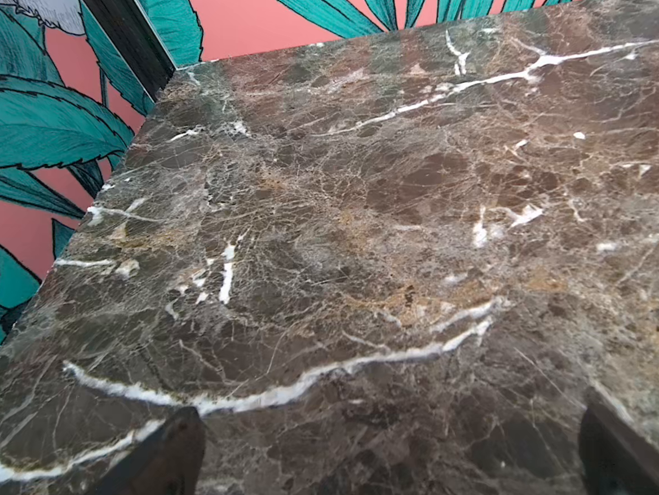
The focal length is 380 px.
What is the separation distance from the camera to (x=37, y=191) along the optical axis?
34.7 cm

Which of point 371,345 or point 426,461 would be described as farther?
point 371,345

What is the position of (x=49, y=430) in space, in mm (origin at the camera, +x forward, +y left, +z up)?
(220, 133, -82)

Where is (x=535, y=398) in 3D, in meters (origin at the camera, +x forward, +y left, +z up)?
(0.152, -0.087, -0.059)

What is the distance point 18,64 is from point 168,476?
1.221 feet

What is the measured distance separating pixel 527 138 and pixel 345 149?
0.417 feet

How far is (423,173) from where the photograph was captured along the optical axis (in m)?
0.240

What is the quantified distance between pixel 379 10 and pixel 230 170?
0.752 ft

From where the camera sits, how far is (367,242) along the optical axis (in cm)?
22.3

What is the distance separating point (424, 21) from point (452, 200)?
254 millimetres

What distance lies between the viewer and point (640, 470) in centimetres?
6.8

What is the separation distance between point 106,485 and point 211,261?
0.178 m

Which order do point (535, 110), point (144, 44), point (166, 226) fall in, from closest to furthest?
point (535, 110), point (166, 226), point (144, 44)

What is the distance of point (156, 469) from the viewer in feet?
0.282

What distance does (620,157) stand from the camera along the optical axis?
198 millimetres

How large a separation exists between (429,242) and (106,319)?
0.193m

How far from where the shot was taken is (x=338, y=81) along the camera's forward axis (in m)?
0.328

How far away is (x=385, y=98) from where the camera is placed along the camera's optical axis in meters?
0.295

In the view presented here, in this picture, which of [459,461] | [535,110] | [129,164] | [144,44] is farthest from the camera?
[144,44]

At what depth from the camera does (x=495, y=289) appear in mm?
182

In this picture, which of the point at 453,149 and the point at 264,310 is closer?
the point at 264,310

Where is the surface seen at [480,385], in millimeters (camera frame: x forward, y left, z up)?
(163, -66, -56)

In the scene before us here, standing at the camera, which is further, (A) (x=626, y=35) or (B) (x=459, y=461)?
(A) (x=626, y=35)
